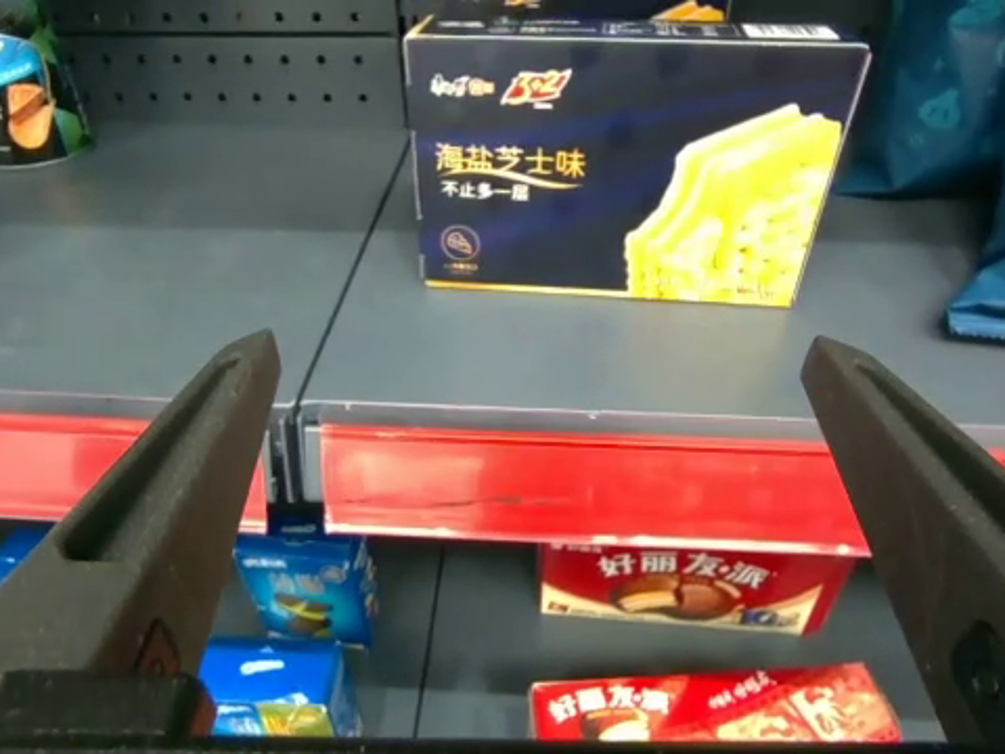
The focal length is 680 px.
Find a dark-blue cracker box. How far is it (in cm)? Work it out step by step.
Location: (629, 143)
Edges: (412, 155), (833, 166)
Span in the image = √((833 − 412)² + (166 − 155)²) = 421 px
Physical span ≈ 16.6 cm
Distance = focal length × physical span ÷ span in the image = 680 × 16.6 ÷ 421 = 26.8 cm
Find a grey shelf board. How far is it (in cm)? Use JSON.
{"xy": [507, 648], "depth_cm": 61.1}
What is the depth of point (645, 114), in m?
0.26
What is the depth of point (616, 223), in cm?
28.6
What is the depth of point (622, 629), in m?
0.62
